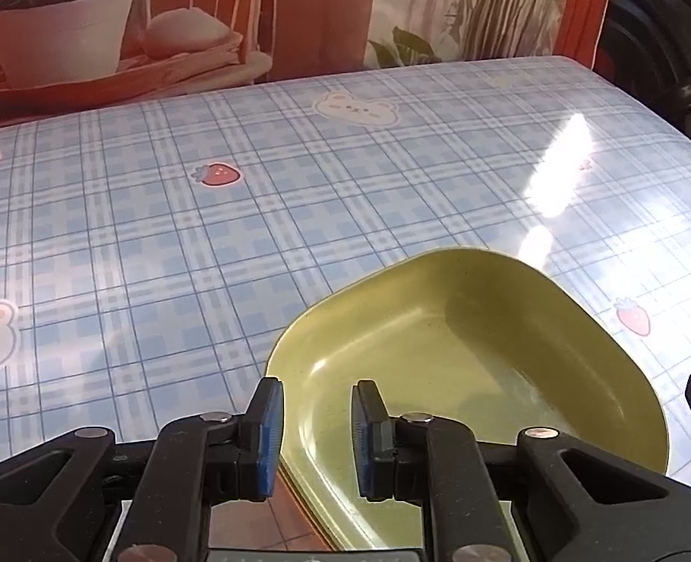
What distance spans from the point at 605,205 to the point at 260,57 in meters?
0.390

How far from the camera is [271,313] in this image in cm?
29.0

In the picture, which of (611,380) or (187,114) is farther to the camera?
(187,114)

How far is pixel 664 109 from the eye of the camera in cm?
75.3

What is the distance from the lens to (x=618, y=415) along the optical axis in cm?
21.3

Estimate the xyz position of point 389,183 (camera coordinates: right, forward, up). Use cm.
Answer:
(3.0, 37.8, 6.5)

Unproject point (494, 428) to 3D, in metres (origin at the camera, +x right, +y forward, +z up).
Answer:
(0.064, 0.233, -0.063)

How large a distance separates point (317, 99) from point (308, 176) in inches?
4.54

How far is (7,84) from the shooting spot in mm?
453

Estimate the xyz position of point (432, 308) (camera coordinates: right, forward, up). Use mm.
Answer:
(41, 268, -13)

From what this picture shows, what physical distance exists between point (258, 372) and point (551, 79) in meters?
0.457

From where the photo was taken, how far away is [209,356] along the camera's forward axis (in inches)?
10.50

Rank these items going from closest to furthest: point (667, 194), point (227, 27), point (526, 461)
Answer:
1. point (526, 461)
2. point (667, 194)
3. point (227, 27)

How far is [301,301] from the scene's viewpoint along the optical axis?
0.981 feet

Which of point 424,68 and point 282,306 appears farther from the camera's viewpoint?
point 424,68

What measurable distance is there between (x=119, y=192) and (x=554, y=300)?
0.879 ft

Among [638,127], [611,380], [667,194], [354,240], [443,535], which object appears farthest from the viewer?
[638,127]

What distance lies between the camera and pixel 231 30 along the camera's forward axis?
54.0cm

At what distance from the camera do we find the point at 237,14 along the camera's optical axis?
53.0cm

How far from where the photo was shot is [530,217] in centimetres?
37.0

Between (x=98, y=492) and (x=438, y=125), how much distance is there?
0.410 metres

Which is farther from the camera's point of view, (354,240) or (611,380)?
(354,240)

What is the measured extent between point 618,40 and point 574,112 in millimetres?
464
